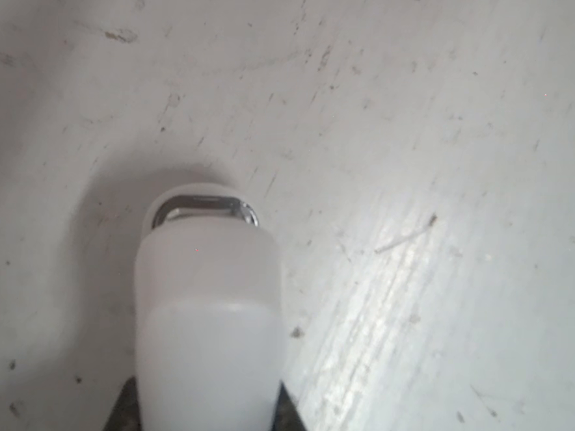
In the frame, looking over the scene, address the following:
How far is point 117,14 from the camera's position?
4.15 inches

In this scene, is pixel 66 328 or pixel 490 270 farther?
pixel 490 270

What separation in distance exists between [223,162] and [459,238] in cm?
6.4

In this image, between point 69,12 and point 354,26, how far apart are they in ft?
0.253

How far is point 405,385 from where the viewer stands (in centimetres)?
12.4

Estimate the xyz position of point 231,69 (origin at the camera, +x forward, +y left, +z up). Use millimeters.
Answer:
(113, 15, 36)

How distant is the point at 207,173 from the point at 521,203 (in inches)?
3.27

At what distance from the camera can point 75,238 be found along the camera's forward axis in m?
0.105

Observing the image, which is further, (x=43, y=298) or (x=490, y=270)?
(x=490, y=270)

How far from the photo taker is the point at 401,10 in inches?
4.84

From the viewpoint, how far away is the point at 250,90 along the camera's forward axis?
0.374 ft

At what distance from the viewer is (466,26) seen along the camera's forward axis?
12.7 cm

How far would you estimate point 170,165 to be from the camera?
110mm

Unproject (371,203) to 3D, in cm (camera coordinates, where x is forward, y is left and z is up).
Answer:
(12.2, -2.0, 0.4)

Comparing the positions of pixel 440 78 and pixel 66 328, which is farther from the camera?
pixel 440 78

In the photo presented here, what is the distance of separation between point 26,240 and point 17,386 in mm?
33

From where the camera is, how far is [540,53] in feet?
0.433

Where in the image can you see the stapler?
[207, 300]
